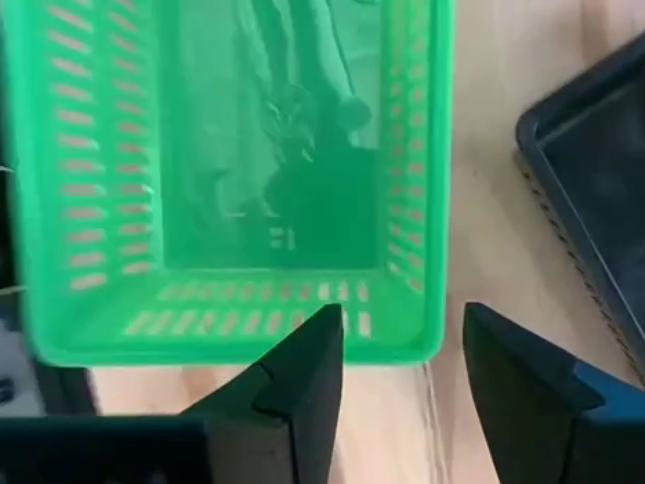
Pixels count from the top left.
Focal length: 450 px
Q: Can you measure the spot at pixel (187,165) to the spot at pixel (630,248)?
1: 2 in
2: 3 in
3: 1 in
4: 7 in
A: 4
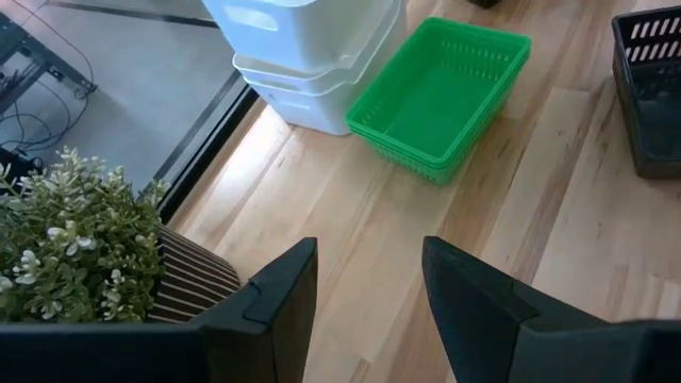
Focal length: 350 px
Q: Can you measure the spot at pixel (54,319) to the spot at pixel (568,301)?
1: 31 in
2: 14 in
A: 2
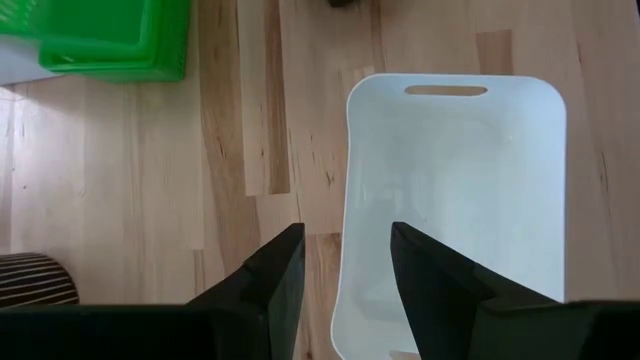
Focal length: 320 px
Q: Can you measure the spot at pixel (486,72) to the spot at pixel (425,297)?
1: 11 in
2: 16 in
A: 1
